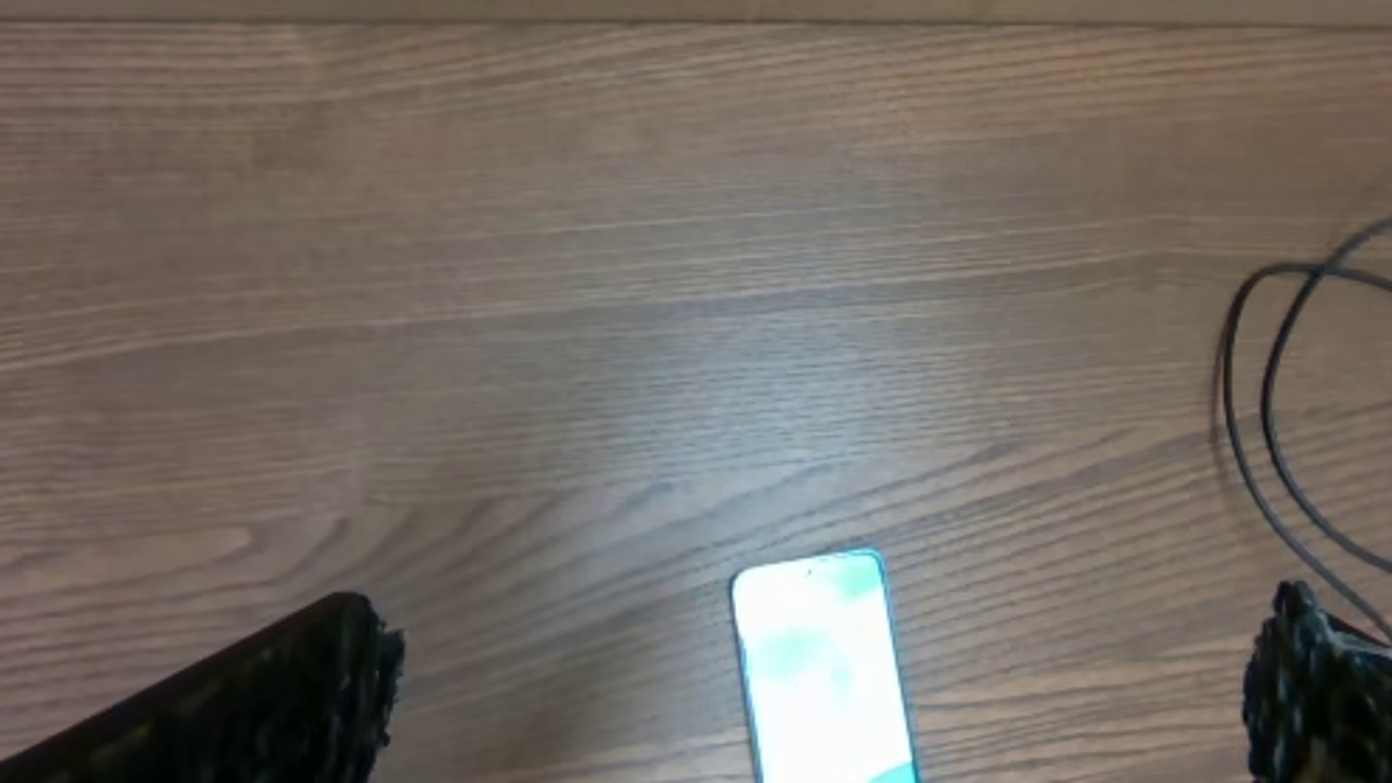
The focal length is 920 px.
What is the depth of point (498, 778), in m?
0.402
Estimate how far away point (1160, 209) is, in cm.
55.8
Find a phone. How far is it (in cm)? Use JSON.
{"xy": [809, 604], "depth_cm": 44.3}
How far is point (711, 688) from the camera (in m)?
0.431
